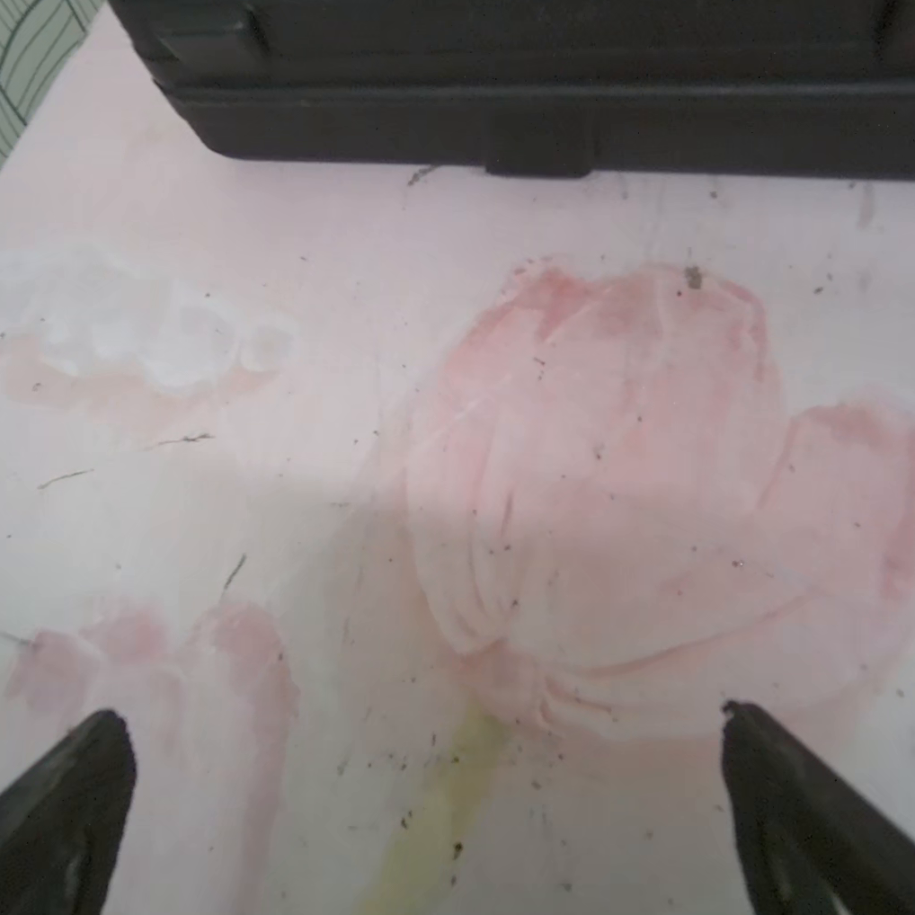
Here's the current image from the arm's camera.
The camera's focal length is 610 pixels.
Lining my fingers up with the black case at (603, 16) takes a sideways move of 3.6 centimetres right.
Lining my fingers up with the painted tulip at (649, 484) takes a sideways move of 4.9 centimetres right.
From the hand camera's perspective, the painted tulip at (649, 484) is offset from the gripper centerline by 1.2 centimetres up.
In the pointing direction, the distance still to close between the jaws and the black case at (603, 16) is 8.3 centimetres.
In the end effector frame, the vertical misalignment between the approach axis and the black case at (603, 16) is 9.8 centimetres up.
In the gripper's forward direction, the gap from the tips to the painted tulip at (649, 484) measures 5.0 centimetres.
